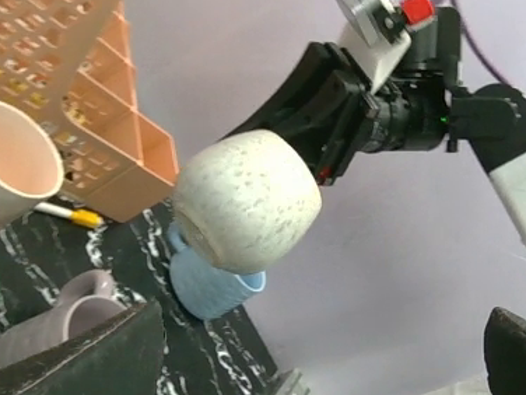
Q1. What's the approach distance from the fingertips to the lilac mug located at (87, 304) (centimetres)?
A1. 16.4 centimetres

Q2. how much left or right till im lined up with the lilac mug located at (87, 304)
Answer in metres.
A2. 0.191 metres left

